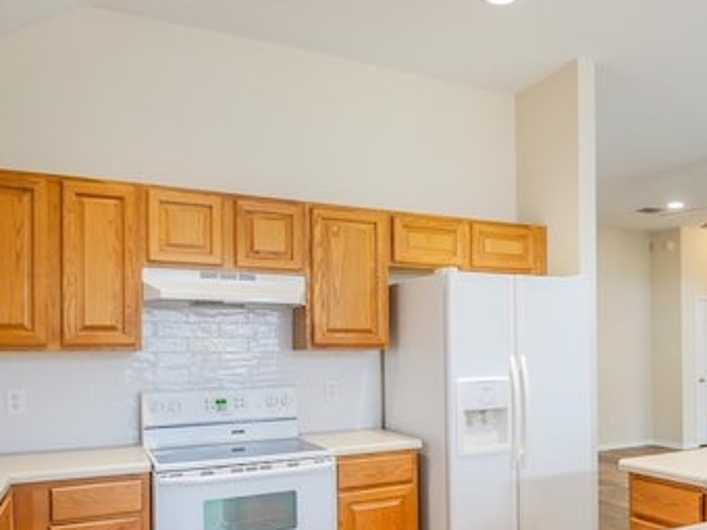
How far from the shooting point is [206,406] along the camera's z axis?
306cm

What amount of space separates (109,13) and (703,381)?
24.6ft

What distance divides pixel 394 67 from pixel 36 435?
2692 mm

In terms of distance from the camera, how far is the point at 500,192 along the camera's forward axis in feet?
13.1

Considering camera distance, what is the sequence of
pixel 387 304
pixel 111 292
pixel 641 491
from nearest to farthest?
pixel 641 491 < pixel 111 292 < pixel 387 304

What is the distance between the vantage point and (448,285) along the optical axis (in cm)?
293

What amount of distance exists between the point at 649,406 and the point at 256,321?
249 inches

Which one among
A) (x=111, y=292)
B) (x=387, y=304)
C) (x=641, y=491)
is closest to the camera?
(x=641, y=491)

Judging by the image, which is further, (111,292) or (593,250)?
(593,250)

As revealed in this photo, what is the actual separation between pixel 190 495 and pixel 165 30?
2280mm

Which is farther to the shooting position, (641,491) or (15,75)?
(15,75)

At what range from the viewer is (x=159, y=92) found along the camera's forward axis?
11.0ft

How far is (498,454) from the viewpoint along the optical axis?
114 inches

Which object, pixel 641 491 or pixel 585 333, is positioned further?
pixel 585 333

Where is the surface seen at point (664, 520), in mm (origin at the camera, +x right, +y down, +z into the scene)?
(1124, 922, 2009)

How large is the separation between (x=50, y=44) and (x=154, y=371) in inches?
62.0

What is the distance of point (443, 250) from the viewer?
11.3 ft

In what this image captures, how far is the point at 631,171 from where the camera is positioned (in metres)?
5.49

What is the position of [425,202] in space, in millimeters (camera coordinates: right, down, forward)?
(453, -359, 3815)

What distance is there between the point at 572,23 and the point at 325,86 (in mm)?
1355

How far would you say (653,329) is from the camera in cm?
769

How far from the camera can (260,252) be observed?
308cm

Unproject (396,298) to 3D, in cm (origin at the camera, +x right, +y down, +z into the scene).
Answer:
(25, 20, 341)
